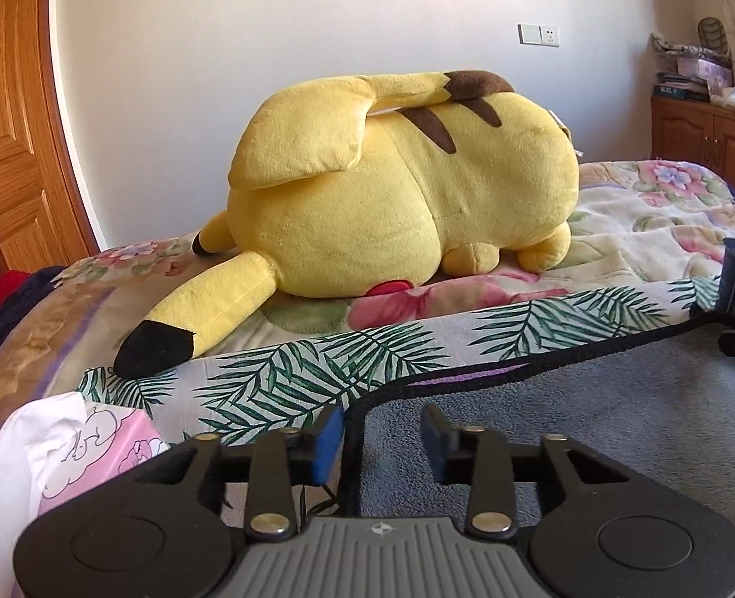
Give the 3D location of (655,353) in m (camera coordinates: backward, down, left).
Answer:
(-0.198, 0.034, -0.195)

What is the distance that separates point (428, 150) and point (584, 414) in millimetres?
278

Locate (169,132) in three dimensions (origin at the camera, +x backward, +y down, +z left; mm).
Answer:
(-1209, -657, 770)

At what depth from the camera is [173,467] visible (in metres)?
0.078

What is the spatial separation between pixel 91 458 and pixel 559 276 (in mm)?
430

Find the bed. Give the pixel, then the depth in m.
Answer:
[289, 380], 0.251 m

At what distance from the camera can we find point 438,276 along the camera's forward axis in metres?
0.391

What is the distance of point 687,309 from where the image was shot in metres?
0.242

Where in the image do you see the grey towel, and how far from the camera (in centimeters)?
(606, 420), 16.5 centimeters

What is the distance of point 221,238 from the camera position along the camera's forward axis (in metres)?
0.489

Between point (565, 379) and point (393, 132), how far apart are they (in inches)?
10.81

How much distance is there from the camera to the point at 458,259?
37.4 centimetres

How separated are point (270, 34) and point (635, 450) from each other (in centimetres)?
146.6

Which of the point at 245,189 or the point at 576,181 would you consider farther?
the point at 576,181

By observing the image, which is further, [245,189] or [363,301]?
[363,301]

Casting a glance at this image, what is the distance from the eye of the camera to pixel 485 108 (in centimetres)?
34.3

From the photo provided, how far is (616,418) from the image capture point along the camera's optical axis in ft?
0.539

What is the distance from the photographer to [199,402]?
236 mm

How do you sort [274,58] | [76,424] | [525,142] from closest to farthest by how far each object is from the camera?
[76,424] → [525,142] → [274,58]
